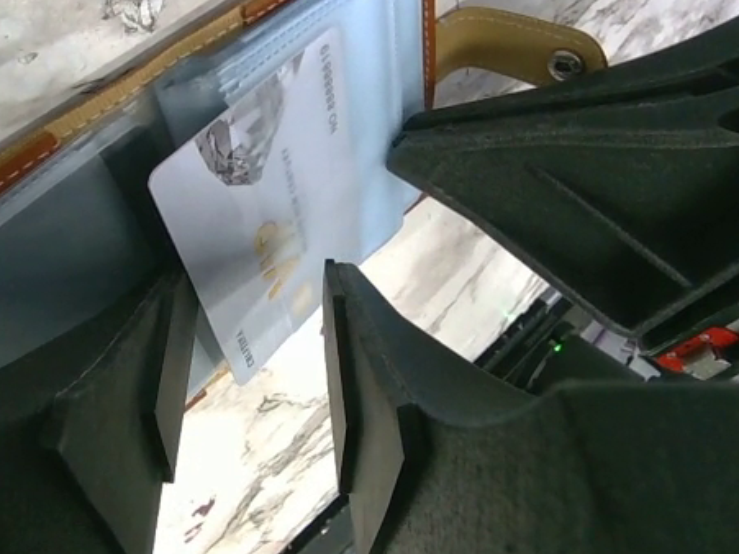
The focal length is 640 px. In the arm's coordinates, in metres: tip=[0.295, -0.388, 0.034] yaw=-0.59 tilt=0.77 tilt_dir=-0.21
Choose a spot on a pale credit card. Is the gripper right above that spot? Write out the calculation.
Pale credit card: at (256, 199)
Going straight down, the gripper lands at: (246, 268)
Gap right in the image: about 0.004 m
Gap up in the image: about 0.018 m
Image right, in the arm's axes = (cos(yaw), sin(yaw)) = (cos(-0.59), sin(-0.59)) = (0.831, -0.556)
Image up, in the arm's axes = (-sin(yaw), cos(yaw)) = (0.556, 0.831)
Move = gap right * image right + gap up * image up = 0.004 * (0.831, -0.556) + 0.018 * (0.556, 0.831) = (0.013, 0.013) m
Target = tip + move = (0.295, -0.388) + (0.013, 0.013) = (0.308, -0.375) m
Distance to move = sqrt(0.013^2 + 0.013^2) = 0.018 m
Lined up (within 0.02 m)? 0.018 < 0.02, so yes
